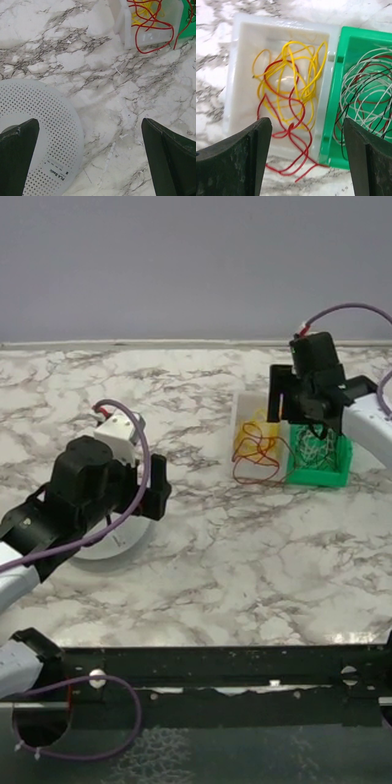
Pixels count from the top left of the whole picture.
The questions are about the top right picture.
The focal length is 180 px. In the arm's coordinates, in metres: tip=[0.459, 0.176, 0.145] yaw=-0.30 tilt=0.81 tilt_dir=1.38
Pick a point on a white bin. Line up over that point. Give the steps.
White bin: at (241, 73)
Where the gripper would land: (313, 112)
Error right in the image ≈ -0.087 m
Error up in the image ≈ 0.045 m
Image right, in the arm's axes = (cos(yaw), sin(yaw)) = (cos(-0.30), sin(-0.30)) = (0.955, -0.296)
Image up, in the arm's axes = (-sin(yaw), cos(yaw)) = (0.296, 0.955)
Move = error right × image right + error up × image up = -0.087 × (0.955, -0.296) + 0.045 × (0.296, 0.955) = (-0.070, 0.069) m
Target = tip + move = (0.459, 0.176) + (-0.070, 0.069) = (0.389, 0.245) m
Length of the move = √((-0.070)² + 0.069²) = 0.098 m
Already lined up (within 0.02 m)? 0.098 ≥ 0.02, so no
